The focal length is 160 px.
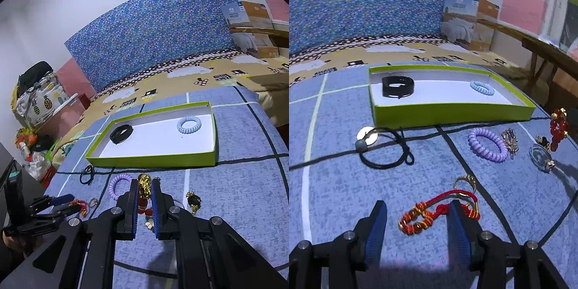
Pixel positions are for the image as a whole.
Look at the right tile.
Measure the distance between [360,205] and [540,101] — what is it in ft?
4.252

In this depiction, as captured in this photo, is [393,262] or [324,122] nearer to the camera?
[393,262]

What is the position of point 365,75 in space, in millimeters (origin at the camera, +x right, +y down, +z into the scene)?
(-137, -148, 297)

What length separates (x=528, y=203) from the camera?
0.461ft

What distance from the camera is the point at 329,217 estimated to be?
9.8 centimetres

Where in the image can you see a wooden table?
(564, 63)

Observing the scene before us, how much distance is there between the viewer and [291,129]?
15.8 centimetres

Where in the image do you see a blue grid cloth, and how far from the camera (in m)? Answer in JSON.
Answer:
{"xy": [340, 187], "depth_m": 0.120}

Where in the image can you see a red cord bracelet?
(419, 218)

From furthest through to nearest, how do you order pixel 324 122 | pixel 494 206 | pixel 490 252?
pixel 324 122 → pixel 494 206 → pixel 490 252

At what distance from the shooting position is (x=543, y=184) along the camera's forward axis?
16.4 cm

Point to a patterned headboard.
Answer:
[340,16]

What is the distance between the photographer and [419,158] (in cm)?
15.9

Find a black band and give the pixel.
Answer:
(398,86)

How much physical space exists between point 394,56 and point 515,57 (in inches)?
42.34

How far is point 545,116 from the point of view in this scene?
321 mm

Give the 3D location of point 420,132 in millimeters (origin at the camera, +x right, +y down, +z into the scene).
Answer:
(-15, -14, 188)

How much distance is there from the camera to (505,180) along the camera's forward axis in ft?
0.517

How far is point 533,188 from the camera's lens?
0.514ft

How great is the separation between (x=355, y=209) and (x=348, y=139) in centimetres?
8.6

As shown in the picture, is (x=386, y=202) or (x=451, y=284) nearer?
(x=451, y=284)

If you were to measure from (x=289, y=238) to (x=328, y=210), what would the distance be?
0.045 m

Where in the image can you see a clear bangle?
(540, 160)
